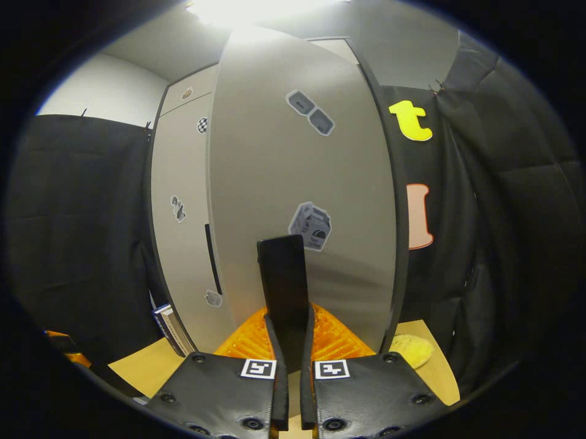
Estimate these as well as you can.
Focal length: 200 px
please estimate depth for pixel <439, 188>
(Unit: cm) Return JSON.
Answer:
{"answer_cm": 62.3}
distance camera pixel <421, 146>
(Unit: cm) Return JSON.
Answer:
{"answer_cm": 62.7}
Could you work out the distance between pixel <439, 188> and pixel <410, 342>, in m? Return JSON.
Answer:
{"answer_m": 0.657}
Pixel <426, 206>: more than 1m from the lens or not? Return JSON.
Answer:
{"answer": false}
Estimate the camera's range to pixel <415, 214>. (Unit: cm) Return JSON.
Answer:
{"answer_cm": 66.4}
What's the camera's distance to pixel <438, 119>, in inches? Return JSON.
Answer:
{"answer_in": 22.9}
